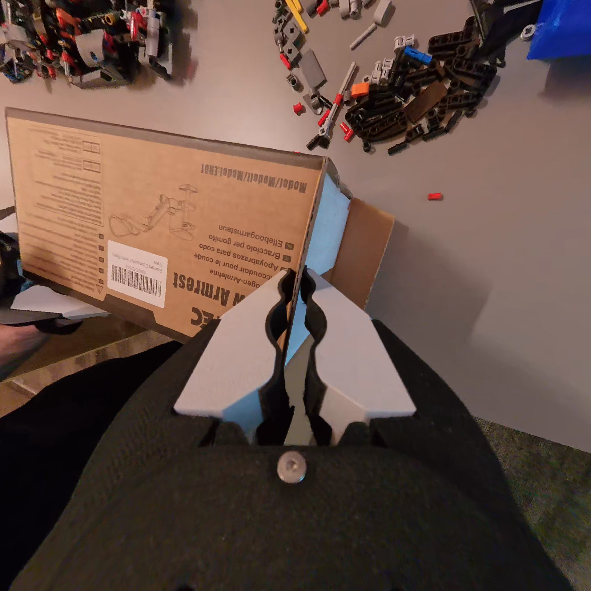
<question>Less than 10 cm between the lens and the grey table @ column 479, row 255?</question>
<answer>No</answer>
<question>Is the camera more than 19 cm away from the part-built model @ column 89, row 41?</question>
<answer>Yes</answer>
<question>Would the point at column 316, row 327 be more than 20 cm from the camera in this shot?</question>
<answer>No</answer>
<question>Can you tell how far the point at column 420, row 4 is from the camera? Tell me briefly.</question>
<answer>Looks like 20.3 cm.</answer>
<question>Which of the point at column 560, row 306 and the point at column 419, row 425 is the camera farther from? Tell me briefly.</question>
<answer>The point at column 560, row 306 sits farther back.</answer>
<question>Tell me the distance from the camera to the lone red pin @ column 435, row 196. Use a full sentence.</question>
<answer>The camera is 22.1 cm from the lone red pin @ column 435, row 196.</answer>
